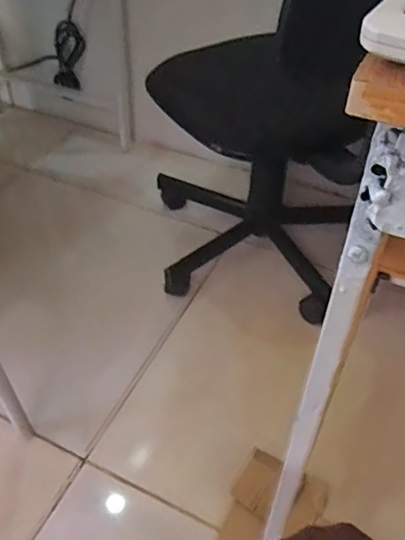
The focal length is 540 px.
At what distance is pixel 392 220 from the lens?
248 millimetres

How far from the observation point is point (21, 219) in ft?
4.228

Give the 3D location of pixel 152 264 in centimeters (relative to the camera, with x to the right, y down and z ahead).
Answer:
(-10.9, -1.2, 117.5)

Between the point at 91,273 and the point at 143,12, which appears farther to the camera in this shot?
the point at 143,12

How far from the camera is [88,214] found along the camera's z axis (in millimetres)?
1281

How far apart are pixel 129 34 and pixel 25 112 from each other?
1.348ft

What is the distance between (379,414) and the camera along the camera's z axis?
0.938m

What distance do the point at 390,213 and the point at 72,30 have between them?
141.8 centimetres

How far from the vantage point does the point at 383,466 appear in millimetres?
887

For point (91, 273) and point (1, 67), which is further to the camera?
point (1, 67)

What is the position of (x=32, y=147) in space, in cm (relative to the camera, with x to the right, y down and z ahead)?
(-50.7, -36.5, 158.7)

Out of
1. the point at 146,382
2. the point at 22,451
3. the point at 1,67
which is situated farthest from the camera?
the point at 1,67

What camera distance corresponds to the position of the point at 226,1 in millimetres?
1341

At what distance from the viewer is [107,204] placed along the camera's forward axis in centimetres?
128.8

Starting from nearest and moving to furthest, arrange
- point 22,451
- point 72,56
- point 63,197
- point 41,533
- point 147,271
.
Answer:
point 41,533 → point 22,451 → point 147,271 → point 63,197 → point 72,56

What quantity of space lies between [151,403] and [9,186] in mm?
716

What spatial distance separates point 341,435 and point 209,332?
0.302 meters

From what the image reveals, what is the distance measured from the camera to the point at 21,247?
4.047ft

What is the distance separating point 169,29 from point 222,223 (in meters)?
0.560

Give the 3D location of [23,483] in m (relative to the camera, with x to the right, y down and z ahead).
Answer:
(-0.276, 0.331, 0.840)

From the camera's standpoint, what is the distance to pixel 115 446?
35.37 inches

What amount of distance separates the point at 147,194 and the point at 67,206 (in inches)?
7.97

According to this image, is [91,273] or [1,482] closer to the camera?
[1,482]
